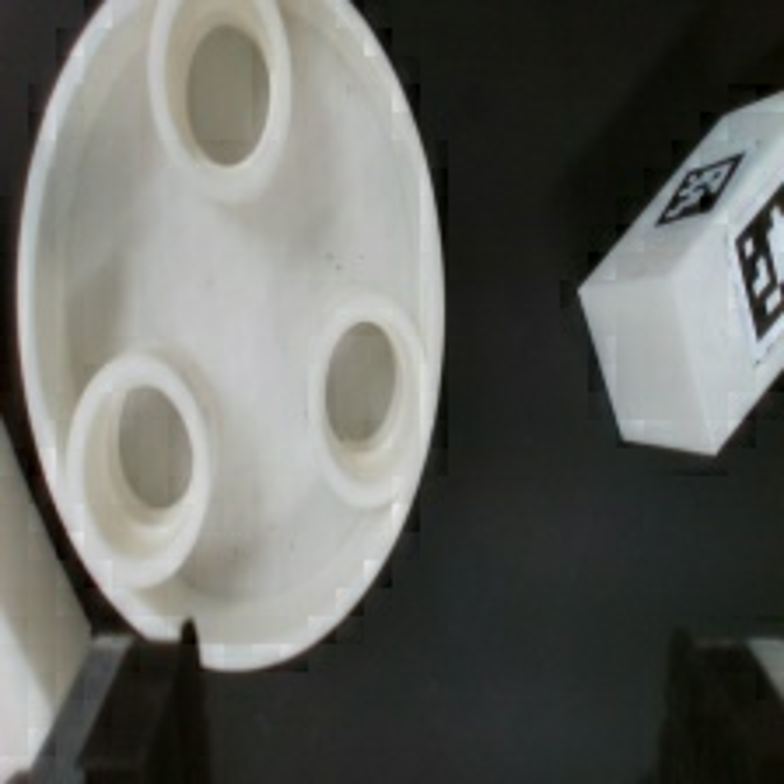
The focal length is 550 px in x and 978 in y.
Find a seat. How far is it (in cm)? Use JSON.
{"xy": [211, 316], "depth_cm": 15.2}
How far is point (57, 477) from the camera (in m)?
0.129
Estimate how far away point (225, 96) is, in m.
0.151
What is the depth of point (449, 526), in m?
0.184
